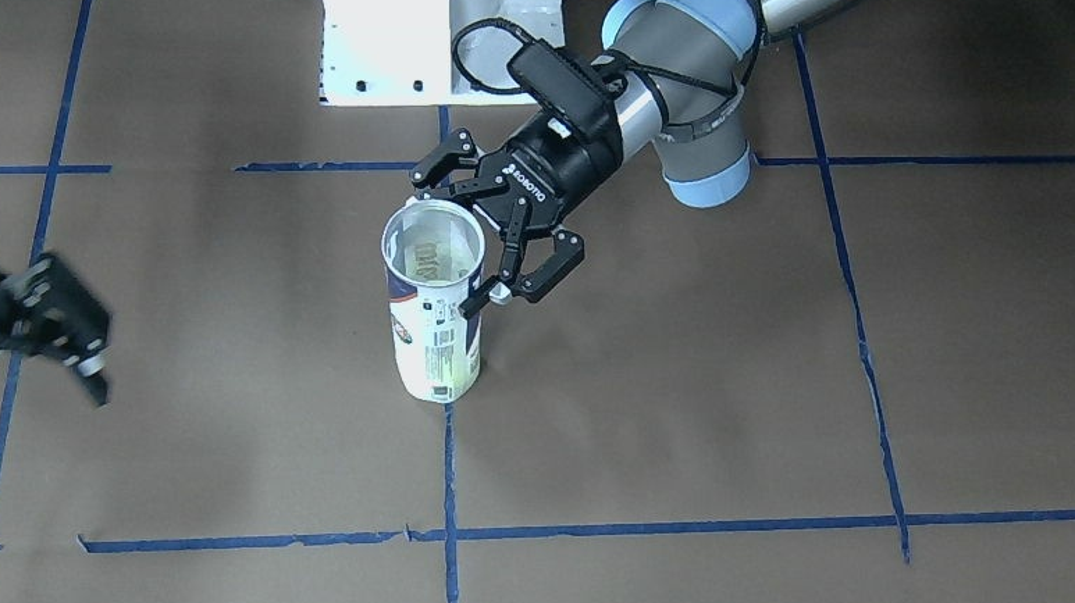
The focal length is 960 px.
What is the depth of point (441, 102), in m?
1.023
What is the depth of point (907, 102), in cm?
106.1
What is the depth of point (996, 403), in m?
0.916
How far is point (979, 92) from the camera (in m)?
1.069
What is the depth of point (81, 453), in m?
0.849
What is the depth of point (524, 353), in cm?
91.2
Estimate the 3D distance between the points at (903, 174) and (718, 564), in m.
0.488
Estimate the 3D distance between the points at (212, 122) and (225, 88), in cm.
4.4
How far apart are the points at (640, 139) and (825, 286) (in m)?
0.316
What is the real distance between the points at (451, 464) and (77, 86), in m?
0.585
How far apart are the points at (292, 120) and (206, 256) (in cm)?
18.7
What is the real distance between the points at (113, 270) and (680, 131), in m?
0.549
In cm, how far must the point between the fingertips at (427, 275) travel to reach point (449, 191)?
6.8
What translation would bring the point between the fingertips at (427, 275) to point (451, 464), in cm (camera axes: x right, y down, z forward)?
1.0, 15.1, 11.7
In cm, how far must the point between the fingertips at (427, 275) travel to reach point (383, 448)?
19.2
